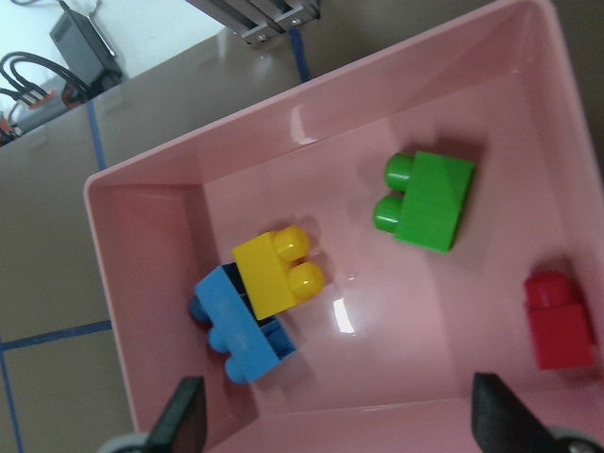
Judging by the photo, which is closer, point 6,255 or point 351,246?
point 351,246

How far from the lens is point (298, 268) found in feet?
1.136

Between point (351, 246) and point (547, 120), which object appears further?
point (351, 246)

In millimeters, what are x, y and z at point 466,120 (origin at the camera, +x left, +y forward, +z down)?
(-117, 316, -77)

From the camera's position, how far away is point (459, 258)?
323 mm

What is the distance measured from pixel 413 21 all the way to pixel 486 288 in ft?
0.671

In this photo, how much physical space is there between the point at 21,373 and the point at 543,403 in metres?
0.573

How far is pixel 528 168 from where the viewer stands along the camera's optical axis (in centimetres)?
30.1

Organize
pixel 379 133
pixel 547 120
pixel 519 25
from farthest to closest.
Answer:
pixel 379 133
pixel 547 120
pixel 519 25

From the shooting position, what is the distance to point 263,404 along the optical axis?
396 millimetres

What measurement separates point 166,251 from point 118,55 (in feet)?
0.946

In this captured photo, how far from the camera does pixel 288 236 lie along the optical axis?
34.7 cm

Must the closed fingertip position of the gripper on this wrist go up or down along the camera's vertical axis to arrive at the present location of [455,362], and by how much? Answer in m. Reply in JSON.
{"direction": "down", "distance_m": 0.045}

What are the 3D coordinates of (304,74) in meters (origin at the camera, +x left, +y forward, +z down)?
(0.000, 0.365, -0.127)

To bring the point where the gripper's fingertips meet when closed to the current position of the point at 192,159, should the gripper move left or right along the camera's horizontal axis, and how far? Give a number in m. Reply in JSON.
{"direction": "left", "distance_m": 0.097}

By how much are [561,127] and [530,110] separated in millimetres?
72

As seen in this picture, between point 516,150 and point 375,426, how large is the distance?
0.224m

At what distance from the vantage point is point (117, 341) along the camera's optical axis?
330 millimetres

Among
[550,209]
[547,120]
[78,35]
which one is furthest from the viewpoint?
[78,35]

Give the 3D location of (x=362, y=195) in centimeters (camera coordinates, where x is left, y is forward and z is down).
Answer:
(-4.7, 35.0, -2.5)

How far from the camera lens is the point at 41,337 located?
52.3 cm

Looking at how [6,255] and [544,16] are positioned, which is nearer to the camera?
[544,16]

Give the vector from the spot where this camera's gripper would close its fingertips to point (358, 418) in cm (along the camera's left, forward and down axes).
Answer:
(-3.1, 18.7, 9.4)

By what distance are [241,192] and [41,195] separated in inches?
10.72

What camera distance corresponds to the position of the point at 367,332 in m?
0.354

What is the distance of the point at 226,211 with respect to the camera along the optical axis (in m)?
0.402

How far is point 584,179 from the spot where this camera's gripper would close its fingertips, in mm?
159
